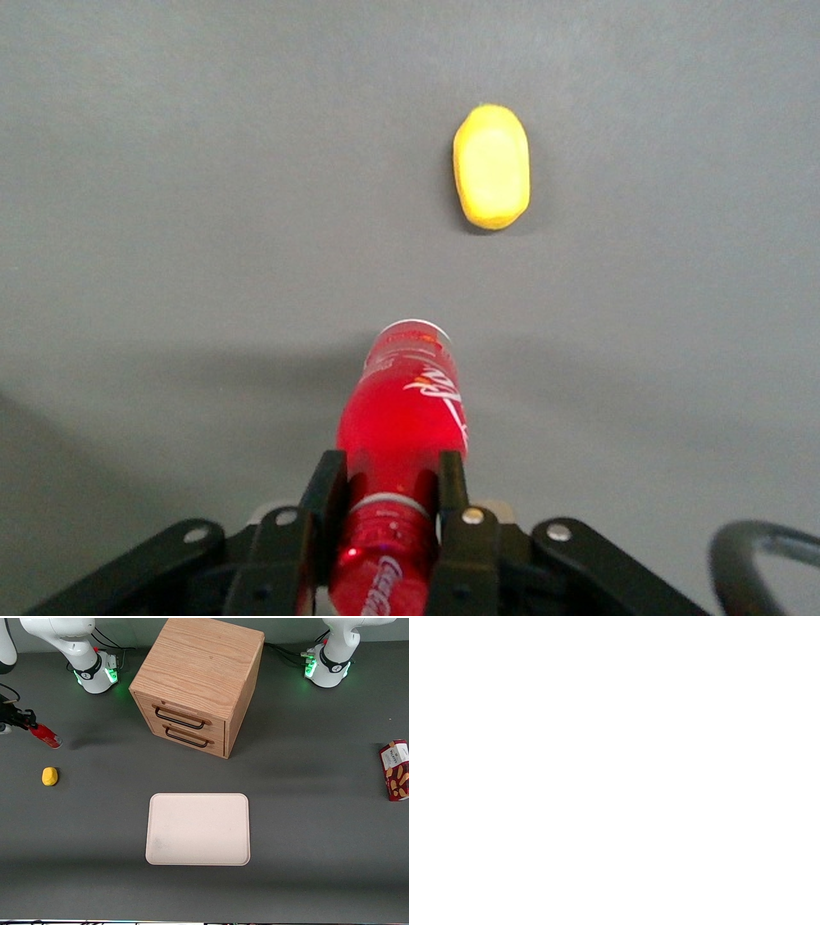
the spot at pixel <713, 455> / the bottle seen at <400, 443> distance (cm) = 37
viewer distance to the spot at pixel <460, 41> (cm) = 35
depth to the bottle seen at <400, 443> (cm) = 16
